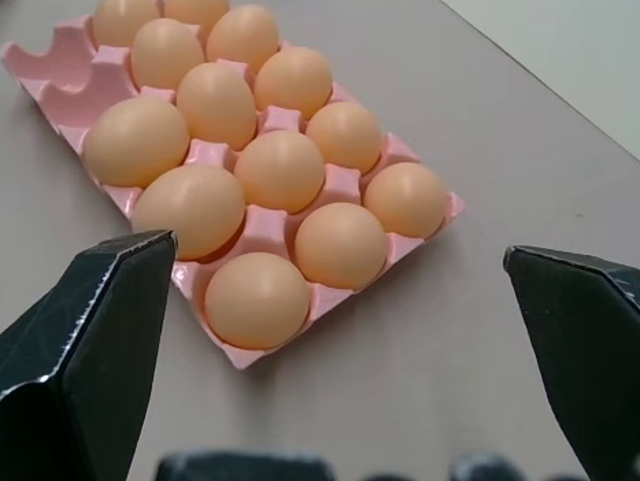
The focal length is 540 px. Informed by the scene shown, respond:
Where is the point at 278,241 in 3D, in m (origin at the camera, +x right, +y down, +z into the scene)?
(-0.018, 0.000, 0.232)

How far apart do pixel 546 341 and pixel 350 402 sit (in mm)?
141

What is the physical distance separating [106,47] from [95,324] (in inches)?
10.62

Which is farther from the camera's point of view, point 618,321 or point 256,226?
point 256,226

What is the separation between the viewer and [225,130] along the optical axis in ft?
0.876

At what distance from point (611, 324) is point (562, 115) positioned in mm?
319

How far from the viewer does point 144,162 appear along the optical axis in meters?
0.240

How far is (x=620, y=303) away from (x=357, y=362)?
6.68 inches

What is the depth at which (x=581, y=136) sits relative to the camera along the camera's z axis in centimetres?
34.4

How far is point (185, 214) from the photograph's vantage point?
0.728 feet

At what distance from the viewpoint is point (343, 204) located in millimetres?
240

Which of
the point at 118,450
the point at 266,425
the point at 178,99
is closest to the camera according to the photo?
the point at 118,450

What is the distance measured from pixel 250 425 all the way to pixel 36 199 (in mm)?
155

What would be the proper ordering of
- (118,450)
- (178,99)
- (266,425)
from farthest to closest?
(178,99) > (266,425) > (118,450)

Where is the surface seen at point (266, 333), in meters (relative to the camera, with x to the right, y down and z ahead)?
(-0.021, 0.036, 0.210)

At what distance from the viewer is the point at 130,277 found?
2.95 inches

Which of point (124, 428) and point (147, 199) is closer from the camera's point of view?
point (124, 428)

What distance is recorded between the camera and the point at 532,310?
0.096m

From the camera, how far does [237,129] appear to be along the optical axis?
0.270 m

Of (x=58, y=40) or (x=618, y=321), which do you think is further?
(x=58, y=40)

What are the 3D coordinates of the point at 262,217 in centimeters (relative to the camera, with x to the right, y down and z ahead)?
(-2.5, -1.0, 23.7)

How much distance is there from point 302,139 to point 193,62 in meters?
0.083

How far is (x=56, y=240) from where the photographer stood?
0.824 feet
